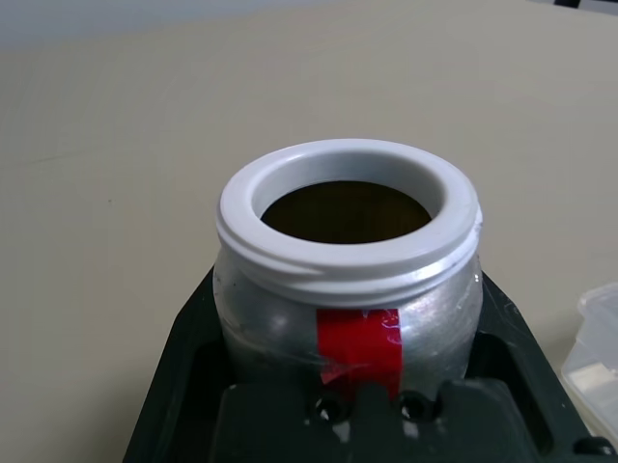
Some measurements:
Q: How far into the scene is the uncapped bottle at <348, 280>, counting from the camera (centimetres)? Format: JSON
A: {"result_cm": 6.6}
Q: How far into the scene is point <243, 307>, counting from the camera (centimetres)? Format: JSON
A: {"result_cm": 7.5}
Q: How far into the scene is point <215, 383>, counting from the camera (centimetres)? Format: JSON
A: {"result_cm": 8.3}
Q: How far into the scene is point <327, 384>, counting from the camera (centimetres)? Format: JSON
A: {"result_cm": 6.9}
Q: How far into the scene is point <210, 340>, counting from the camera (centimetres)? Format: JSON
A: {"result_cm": 8.0}
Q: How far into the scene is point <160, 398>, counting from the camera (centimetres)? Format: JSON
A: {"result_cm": 7.0}
